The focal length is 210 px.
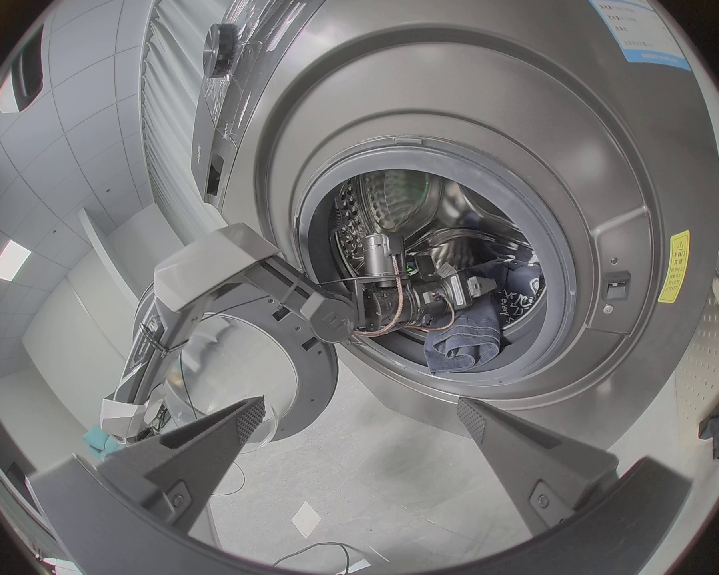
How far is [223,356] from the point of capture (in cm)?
33.3

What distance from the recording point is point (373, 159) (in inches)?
5.48

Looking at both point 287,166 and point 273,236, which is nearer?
point 287,166

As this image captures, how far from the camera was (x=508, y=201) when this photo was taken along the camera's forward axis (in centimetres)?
10.6

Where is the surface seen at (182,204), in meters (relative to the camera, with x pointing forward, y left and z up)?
(1.852, 2.039, 0.986)

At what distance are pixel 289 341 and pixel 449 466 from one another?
1.591 feet

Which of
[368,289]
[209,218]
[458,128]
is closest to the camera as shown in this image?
[458,128]

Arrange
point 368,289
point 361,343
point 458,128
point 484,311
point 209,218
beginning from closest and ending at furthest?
point 458,128, point 368,289, point 484,311, point 361,343, point 209,218

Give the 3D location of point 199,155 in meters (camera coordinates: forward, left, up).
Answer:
(0.242, 0.249, 0.211)

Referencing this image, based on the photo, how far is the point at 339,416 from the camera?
2.283 feet

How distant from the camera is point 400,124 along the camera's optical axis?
0.116 m

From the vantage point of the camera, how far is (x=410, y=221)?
48.5 cm

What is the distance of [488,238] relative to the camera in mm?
401

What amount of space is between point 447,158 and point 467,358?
0.887 feet

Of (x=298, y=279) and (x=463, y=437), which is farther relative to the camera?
(x=463, y=437)

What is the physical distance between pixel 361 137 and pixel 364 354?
1.232 ft

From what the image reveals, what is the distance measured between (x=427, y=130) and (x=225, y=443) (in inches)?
7.59

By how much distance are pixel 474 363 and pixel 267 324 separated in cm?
33.1

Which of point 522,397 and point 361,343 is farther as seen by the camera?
point 361,343

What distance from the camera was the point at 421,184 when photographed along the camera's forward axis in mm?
402

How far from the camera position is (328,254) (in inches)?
12.77

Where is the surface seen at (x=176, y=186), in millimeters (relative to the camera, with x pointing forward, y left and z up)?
(1660, 1978, 1125)
